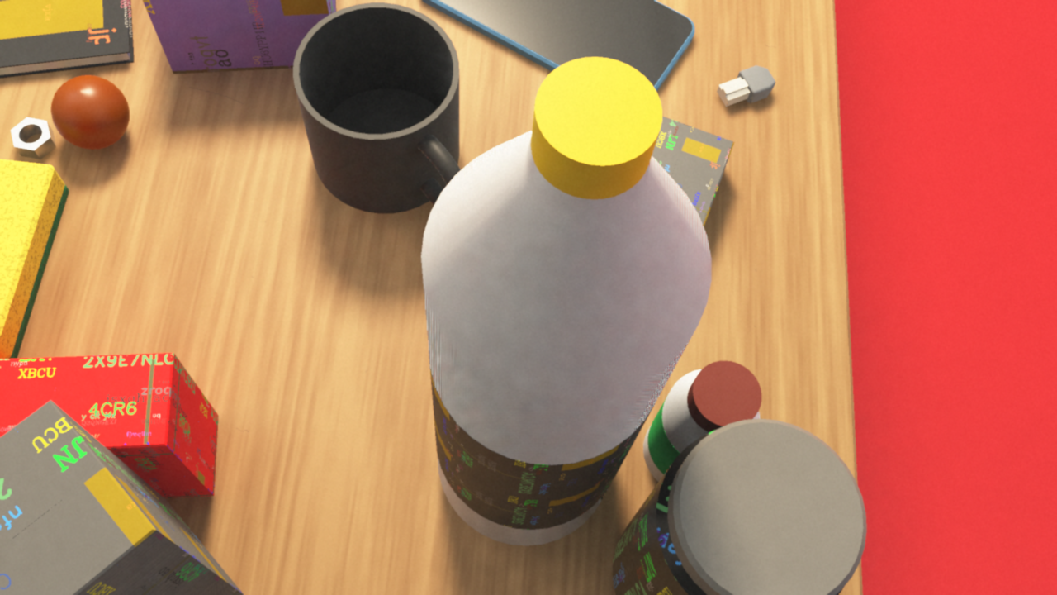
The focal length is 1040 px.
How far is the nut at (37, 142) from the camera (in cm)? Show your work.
Actual size ≈ 2.3 cm
Edges: (21, 122), (46, 154)
Apparent size = √((46 - 21)² + (154 - 122)²) = 41 px
Distance = focal length · actual size / apparent size = 1040 · 2.3 / 41 = 58.3 cm
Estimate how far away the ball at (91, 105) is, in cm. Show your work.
Actual size ≈ 3.9 cm
Edges: (78, 146), (101, 77)
Apparent size = √((101 - 78)² + (146 - 77)²) = 73 px
Distance = focal length · actual size / apparent size = 1040 · 3.9 / 73 = 55.6 cm
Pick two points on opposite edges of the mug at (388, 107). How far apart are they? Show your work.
Actual size ≈ 7.9 cm
Edges: (301, 110), (459, 106)
Apparent size = √((459 - 301)² + (110 - 106)²) = 158 px
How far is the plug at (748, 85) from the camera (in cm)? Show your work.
Actual size ≈ 3.4 cm
Edges: (720, 96), (772, 77)
Apparent size = √((772 - 720)² + (96 - 77)²) = 55 px
Distance = focal length · actual size / apparent size = 1040 · 3.4 / 55 = 64.3 cm
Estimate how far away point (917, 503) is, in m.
1.164
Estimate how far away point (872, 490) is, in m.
1.167
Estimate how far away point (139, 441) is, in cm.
42.8
